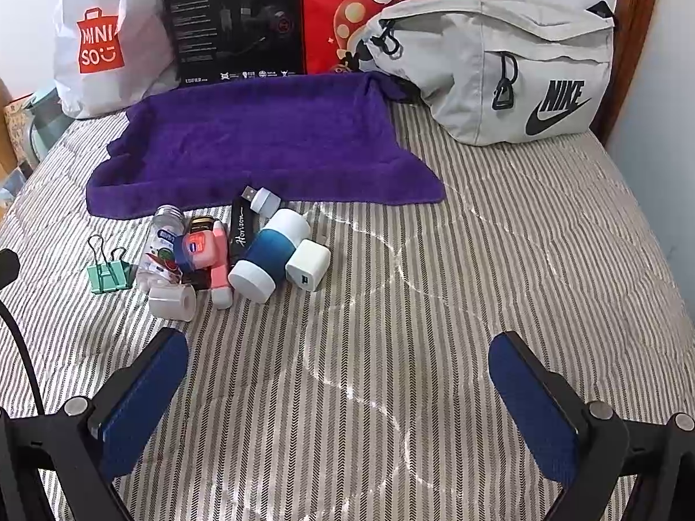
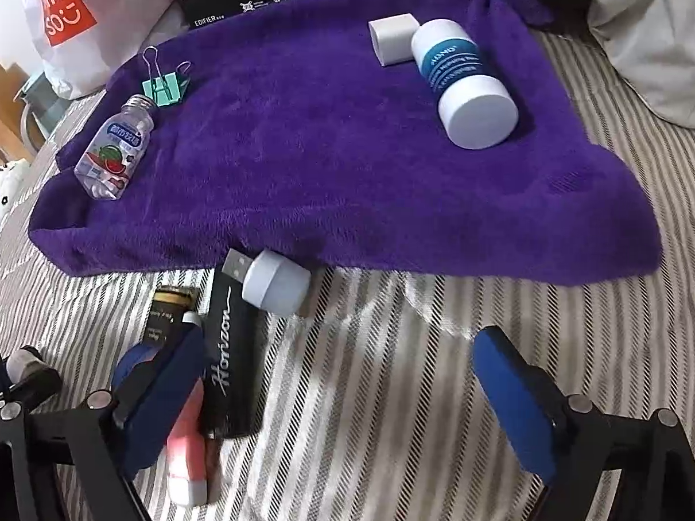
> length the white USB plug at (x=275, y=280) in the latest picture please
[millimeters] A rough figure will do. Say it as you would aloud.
Thirty-seven millimetres
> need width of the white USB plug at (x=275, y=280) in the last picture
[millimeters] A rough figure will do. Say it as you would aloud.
Twenty-two millimetres
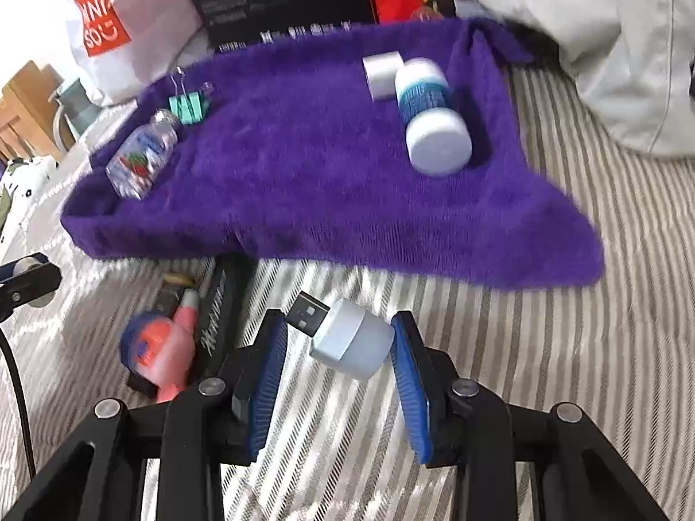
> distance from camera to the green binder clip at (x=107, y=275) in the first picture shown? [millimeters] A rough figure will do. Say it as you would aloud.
Two hundred seventy-five millimetres
